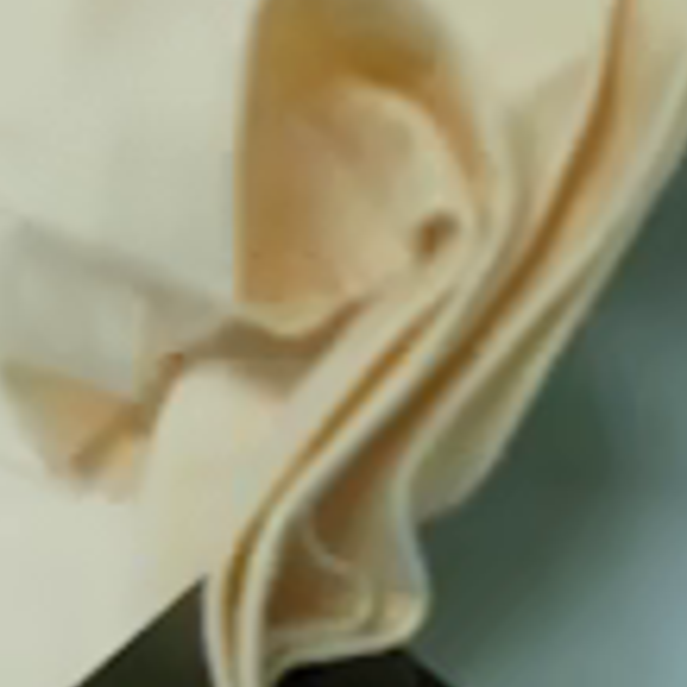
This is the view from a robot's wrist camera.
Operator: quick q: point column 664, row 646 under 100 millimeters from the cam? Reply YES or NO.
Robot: NO
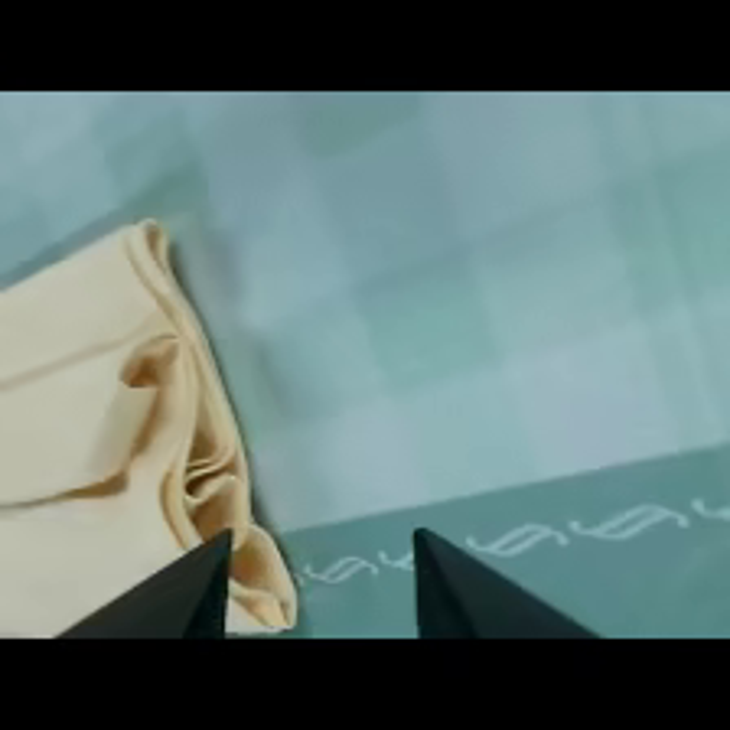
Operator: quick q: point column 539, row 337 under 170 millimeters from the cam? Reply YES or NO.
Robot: NO
